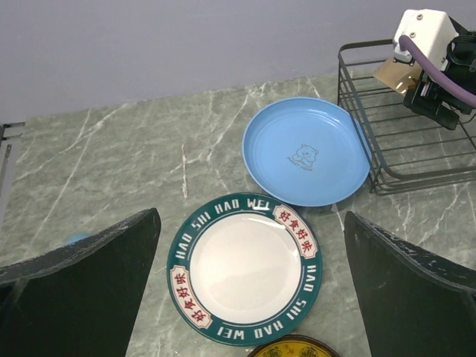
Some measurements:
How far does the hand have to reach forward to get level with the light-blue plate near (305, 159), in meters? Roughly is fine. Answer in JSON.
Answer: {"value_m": 0.27}
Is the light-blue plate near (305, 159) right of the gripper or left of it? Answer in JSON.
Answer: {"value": "right"}
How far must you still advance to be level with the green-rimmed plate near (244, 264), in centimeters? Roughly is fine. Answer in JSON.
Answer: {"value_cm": 10}
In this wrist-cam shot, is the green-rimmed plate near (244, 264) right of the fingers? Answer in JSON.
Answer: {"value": false}
